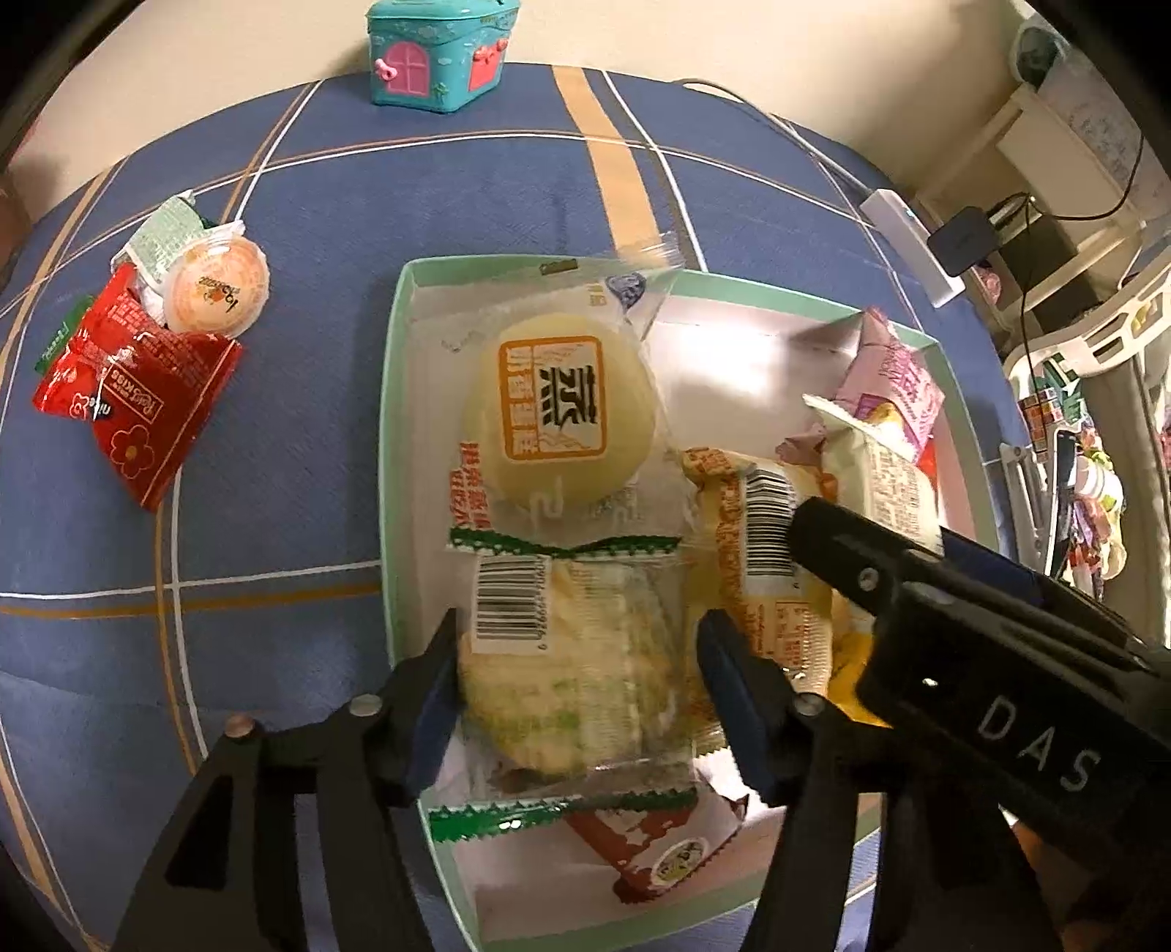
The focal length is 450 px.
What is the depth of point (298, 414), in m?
0.14
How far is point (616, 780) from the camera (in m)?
0.09
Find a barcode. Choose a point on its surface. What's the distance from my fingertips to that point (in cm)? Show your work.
Where the fingertips would meet: at (582, 620), depth ≈ 13.1 cm
Barcode: at (510, 613), depth ≈ 10.1 cm
Forward = object depth - fingertip depth = 10.1 - 13.1 = -3.0 cm
Right of the fingertips ≈ -1.7 cm
Down from the fingertips ≈ -0.9 cm
Total distance = √(forward² + right² + down²) = √((-3.0)² + (-1.7)² + (-0.9)²) = 3.6 cm
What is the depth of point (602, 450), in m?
0.11
